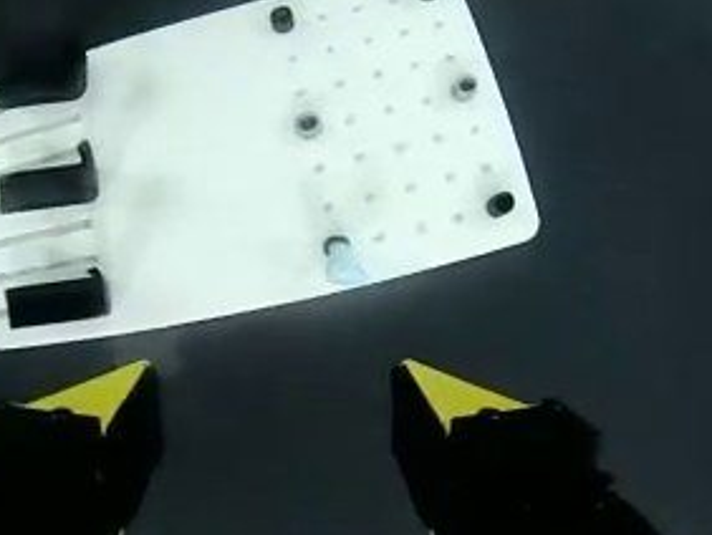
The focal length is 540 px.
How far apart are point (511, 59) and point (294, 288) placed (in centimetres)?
16.5

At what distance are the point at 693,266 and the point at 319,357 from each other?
8.30 inches

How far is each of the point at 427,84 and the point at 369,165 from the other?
0.170 feet

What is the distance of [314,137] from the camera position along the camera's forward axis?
0.254 m

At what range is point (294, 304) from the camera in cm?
25.5

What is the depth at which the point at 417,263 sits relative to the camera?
0.826 feet

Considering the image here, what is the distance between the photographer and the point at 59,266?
24.9 centimetres

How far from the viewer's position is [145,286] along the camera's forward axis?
0.819 feet

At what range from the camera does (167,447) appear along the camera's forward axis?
0.251 metres

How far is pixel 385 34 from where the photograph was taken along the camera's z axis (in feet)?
0.843

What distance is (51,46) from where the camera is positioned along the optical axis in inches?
10.23

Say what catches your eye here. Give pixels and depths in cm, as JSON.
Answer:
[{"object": "white board", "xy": [200, 132], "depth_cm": 25.3}]

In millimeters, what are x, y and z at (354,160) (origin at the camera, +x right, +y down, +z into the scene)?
(0, -51, 253)

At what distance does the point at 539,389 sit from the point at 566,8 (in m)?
0.209

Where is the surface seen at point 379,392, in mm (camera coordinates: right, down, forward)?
(12, 61, 254)
